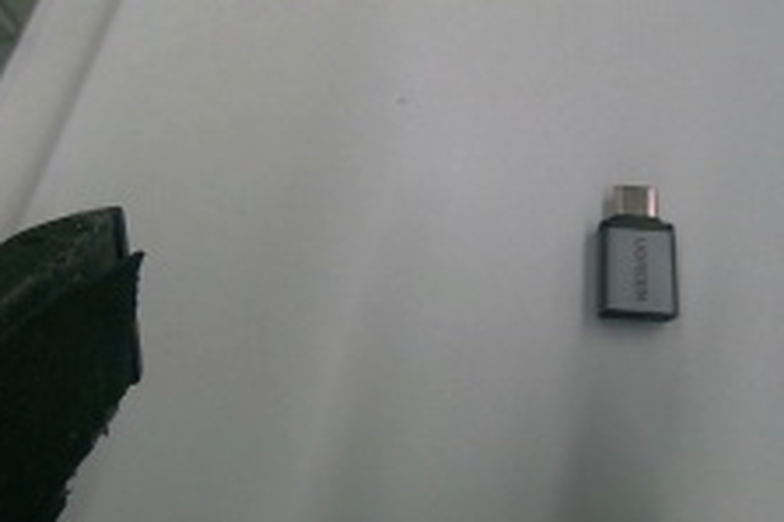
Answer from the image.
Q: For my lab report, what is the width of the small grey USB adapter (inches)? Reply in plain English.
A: Measured across, the small grey USB adapter comes to 0.6 inches.
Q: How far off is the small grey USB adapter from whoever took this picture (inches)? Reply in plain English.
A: Relative to the camera, the small grey USB adapter sits at a depth of 5.8 inches.
